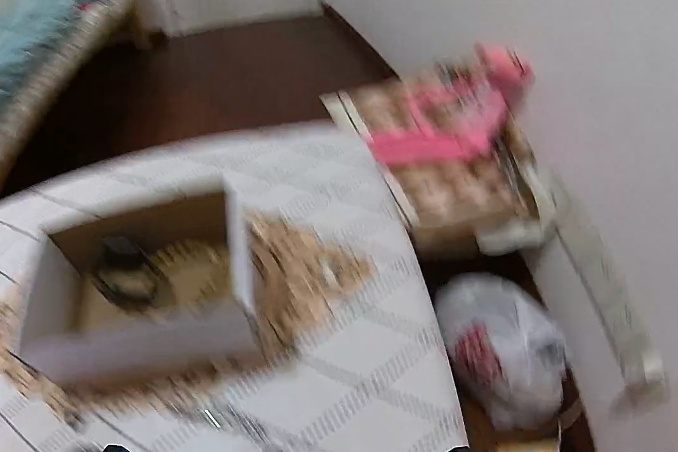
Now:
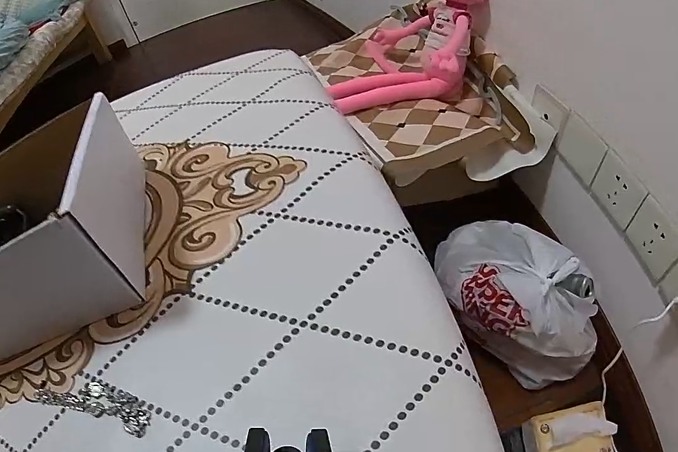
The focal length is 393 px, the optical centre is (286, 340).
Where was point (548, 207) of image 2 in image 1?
[539, 273]
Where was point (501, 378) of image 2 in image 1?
[478, 413]
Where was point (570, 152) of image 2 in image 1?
[568, 235]
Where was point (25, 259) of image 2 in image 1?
[201, 327]
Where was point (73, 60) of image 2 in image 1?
[112, 42]
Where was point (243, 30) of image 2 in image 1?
[284, 44]
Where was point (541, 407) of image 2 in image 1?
[508, 444]
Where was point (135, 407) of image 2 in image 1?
[259, 429]
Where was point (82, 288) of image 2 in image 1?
[228, 346]
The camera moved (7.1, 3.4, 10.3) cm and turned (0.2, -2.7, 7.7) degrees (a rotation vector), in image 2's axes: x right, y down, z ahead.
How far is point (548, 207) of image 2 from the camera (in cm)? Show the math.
Match in image 1: (539, 273)
Lens distortion: too large to triangulate
Estimated depth ~ 55.4 cm
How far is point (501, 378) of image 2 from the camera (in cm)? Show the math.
Match in image 1: (478, 413)
Lens distortion: too large to triangulate
Estimated depth ~ 55.3 cm
